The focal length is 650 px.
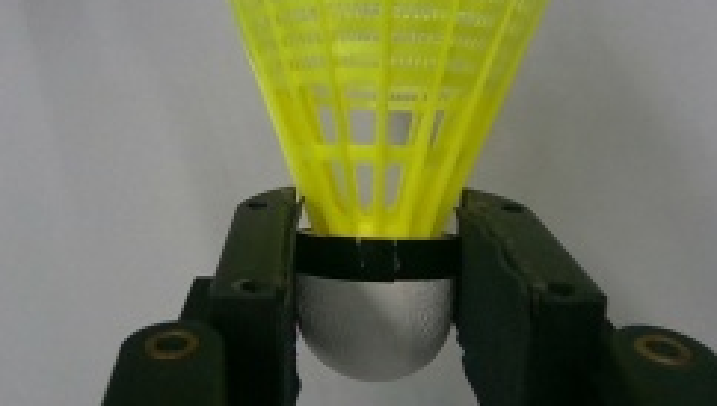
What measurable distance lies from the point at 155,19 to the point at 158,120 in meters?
0.033

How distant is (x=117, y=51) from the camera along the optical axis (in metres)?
0.184

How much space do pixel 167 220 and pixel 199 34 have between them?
56mm

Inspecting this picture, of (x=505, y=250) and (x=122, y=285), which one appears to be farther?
(x=122, y=285)

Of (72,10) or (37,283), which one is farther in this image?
(72,10)

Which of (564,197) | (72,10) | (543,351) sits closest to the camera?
(543,351)

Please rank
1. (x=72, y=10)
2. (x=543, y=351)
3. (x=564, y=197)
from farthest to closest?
(x=72, y=10)
(x=564, y=197)
(x=543, y=351)

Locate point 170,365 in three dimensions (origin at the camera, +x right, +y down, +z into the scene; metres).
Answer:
(-0.019, 0.016, 0.063)

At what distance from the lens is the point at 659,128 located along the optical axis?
162 mm

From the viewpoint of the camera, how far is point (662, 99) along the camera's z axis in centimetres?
16.4

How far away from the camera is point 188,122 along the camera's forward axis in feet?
0.572

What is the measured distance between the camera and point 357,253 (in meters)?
0.080

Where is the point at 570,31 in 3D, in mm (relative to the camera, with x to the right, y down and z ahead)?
(55, -45, 172)

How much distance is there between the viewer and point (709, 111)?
0.162m

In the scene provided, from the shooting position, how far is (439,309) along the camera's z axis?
0.093 m

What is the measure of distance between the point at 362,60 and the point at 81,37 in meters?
0.144

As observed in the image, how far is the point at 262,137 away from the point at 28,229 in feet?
0.226

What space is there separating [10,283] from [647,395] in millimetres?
158

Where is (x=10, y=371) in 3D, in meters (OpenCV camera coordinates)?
(-0.089, 0.043, 0.158)

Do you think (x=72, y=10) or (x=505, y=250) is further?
(x=72, y=10)

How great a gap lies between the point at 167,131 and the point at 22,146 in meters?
0.044

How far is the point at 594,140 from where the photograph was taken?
16.2 cm

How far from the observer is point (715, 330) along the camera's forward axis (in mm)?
146
